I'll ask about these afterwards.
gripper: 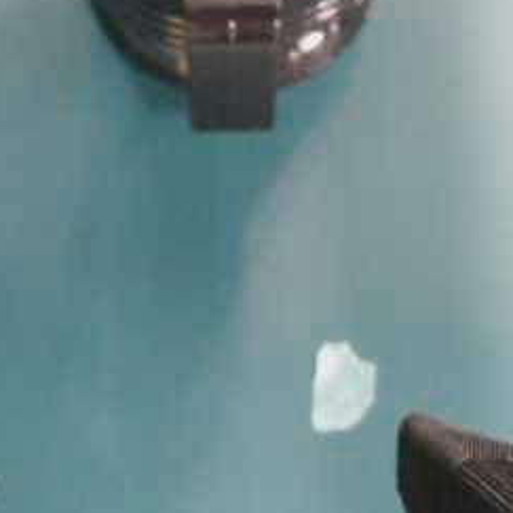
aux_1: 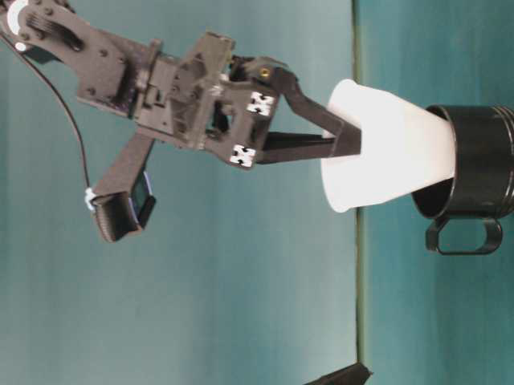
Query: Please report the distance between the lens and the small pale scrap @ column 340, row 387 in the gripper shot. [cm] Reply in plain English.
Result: The camera's distance to the small pale scrap @ column 340, row 387 in the gripper shot comes out to 26.8 cm.
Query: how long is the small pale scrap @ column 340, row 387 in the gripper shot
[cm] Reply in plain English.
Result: Based on the photo, the length of the small pale scrap @ column 340, row 387 in the gripper shot is estimated at 1.9 cm.
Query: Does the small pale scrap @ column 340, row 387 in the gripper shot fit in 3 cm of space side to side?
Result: yes
